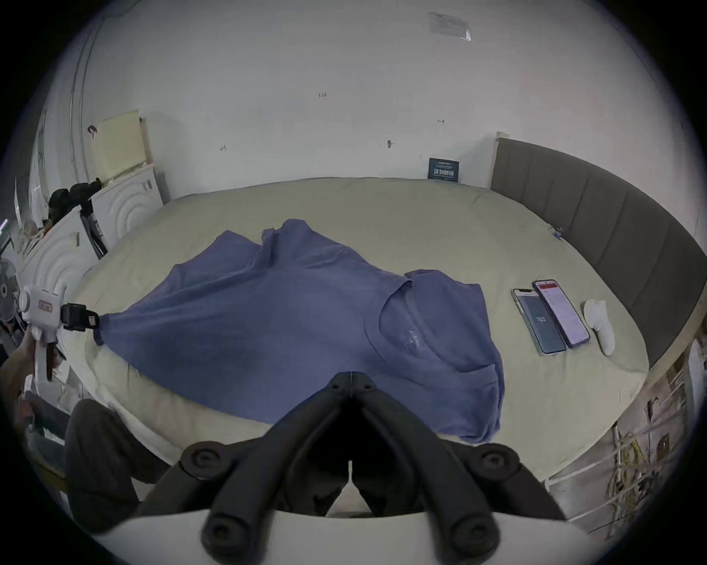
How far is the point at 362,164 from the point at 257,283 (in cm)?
97.0

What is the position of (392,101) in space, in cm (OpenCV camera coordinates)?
(19.4, -90.6, 77.7)

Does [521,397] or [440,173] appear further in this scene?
[440,173]

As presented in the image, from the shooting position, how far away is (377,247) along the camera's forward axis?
431 millimetres

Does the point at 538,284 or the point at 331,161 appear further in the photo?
the point at 331,161

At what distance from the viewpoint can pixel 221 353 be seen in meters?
0.224

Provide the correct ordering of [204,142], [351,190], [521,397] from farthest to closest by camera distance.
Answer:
[204,142], [351,190], [521,397]

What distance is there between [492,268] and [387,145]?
2.928ft

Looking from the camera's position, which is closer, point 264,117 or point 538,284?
point 538,284

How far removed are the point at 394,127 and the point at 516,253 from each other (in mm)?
878

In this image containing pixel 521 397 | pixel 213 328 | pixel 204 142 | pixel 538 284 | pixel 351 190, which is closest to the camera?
pixel 521 397

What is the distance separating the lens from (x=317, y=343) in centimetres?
24.2

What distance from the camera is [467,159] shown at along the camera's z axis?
0.920 m

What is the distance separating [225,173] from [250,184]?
0.202m

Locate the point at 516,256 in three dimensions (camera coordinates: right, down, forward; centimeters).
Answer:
(38.6, -6.4, 39.9)

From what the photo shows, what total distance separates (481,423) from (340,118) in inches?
47.99

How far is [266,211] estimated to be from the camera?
627 mm

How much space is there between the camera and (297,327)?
0.256m

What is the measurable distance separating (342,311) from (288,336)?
78mm

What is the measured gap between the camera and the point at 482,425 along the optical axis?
0.154m

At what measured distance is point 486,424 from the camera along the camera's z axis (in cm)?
15.2

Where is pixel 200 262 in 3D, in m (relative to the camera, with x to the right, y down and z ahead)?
(-0.322, -0.044, 0.363)

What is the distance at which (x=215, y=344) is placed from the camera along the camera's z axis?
231mm
